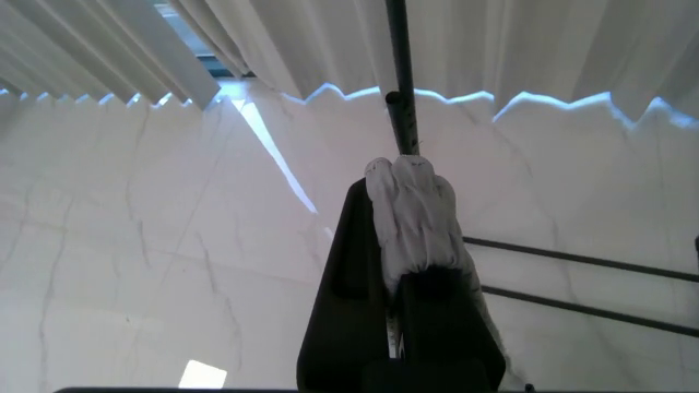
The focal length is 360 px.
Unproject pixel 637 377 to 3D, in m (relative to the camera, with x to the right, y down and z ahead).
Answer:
(0.734, 0.456, 0.896)

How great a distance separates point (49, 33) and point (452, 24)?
1673mm

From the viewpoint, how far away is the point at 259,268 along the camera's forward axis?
4.260 feet

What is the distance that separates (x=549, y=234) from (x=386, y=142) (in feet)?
2.151

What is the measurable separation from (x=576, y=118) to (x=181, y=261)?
1558 millimetres

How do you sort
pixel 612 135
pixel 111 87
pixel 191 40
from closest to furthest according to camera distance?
pixel 612 135 < pixel 191 40 < pixel 111 87

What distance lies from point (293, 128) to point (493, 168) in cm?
82.9

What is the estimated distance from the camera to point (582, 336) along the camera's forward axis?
960 millimetres

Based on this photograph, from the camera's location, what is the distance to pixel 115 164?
1.718 meters

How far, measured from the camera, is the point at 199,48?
1630 mm

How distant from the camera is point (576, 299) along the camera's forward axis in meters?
1.003

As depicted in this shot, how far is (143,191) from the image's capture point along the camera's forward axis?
1598mm

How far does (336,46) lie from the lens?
4.316 ft

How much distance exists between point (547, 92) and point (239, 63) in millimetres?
1262

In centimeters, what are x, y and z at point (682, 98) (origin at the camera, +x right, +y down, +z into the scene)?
(105.1, -31.3, 111.1)

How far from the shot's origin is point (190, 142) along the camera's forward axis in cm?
165.5

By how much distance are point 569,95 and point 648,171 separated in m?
0.348

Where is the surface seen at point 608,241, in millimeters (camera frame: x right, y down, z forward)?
(776, 130, 1048)

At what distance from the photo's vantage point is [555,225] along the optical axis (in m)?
1.109

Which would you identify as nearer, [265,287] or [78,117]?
[265,287]

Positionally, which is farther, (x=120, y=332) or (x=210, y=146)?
(x=210, y=146)

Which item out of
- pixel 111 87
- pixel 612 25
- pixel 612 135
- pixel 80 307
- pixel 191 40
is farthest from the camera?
pixel 111 87

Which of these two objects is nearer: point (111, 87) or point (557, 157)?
point (557, 157)
